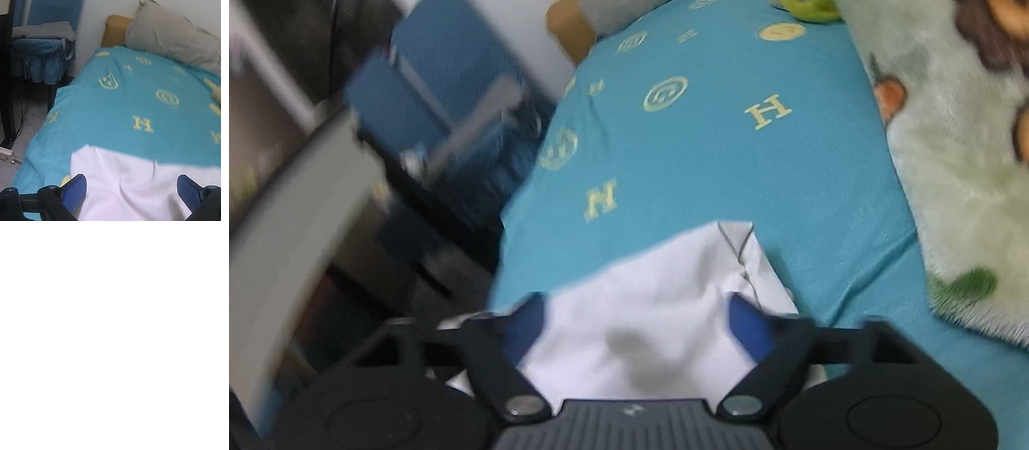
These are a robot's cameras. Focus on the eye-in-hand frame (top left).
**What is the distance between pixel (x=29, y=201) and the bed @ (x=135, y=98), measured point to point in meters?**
0.446 metres

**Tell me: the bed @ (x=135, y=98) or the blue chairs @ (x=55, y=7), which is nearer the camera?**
The bed

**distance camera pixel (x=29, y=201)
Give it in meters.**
0.085 metres

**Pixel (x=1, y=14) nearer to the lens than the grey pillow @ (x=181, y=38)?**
Yes

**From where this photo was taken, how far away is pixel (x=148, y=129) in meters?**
0.395 metres

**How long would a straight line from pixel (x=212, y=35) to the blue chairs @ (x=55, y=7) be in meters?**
1.024 metres

